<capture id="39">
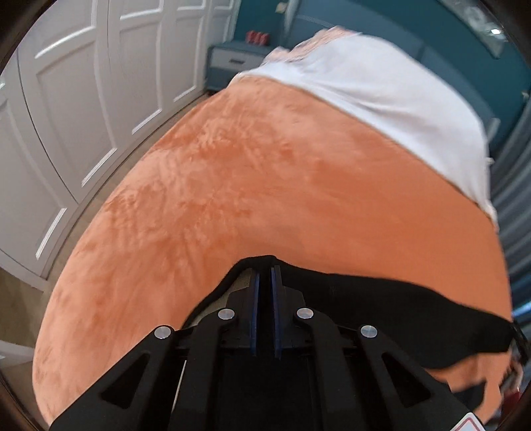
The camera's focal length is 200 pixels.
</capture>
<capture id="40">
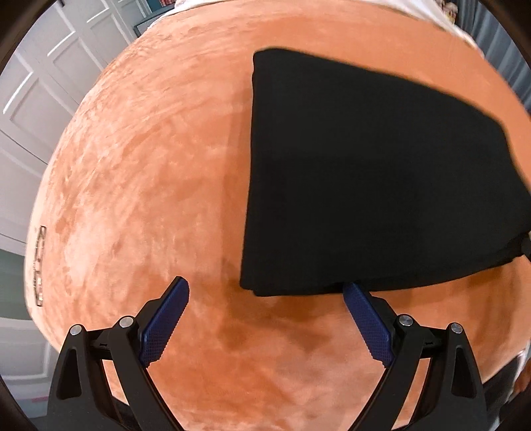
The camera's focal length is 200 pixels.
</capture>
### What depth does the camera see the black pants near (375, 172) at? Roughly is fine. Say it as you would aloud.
Twelve centimetres.

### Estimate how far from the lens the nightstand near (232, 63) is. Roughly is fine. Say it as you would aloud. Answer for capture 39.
One hundred eighteen centimetres.

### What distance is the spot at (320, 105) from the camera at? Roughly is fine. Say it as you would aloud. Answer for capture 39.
Sixty-two centimetres.

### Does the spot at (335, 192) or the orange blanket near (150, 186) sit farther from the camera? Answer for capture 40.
The orange blanket near (150, 186).

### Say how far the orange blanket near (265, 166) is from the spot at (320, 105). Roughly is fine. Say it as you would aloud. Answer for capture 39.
Forty-two centimetres.

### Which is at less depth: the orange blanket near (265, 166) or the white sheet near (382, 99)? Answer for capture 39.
The orange blanket.

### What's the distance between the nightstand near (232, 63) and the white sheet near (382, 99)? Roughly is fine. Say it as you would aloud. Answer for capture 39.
One hundred fourteen centimetres.

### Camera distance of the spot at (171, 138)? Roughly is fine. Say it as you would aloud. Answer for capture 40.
Twenty centimetres.

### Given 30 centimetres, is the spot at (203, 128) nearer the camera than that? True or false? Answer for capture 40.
True.

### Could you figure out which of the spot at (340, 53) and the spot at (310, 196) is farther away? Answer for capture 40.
The spot at (340, 53).

